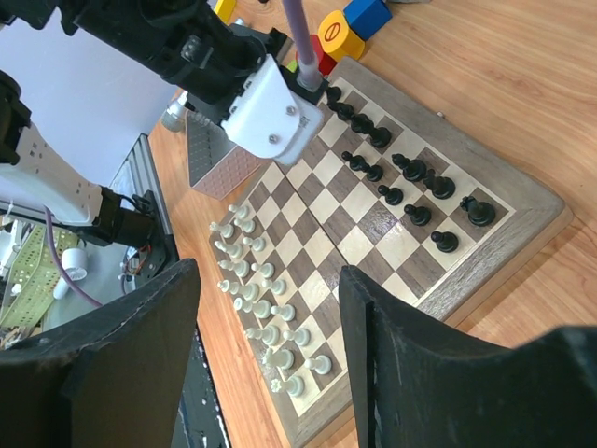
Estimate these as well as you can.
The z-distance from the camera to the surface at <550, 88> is 30.7 centimeters.
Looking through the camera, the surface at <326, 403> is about 33.4 centimeters away.
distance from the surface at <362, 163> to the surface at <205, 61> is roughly 17.5 centimeters
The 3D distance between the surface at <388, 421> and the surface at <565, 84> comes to 31.8 centimeters.
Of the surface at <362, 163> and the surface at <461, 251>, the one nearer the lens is the surface at <461, 251>.
